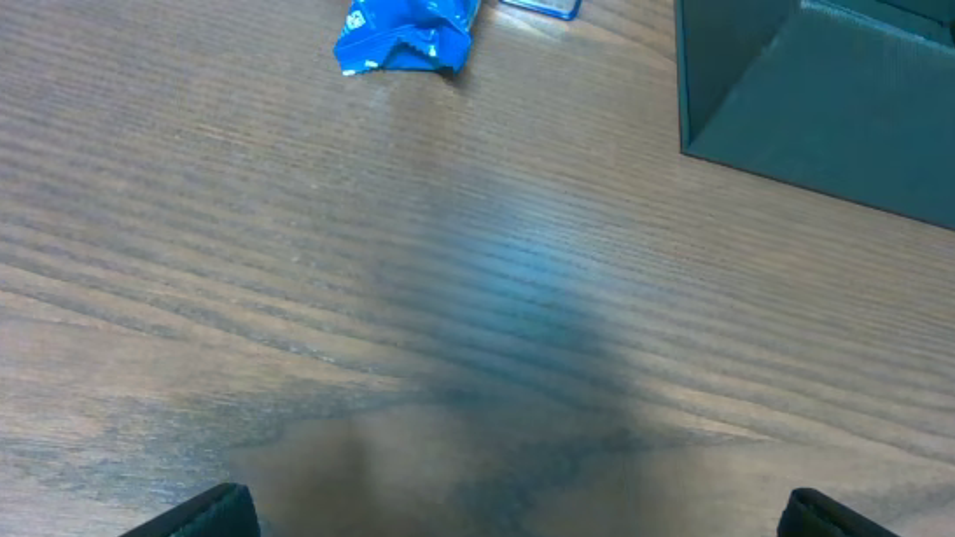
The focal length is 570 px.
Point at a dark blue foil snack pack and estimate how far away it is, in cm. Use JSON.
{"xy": [401, 34], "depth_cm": 22.9}
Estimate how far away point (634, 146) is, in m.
0.251
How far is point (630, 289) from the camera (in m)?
0.218
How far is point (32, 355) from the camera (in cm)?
15.9
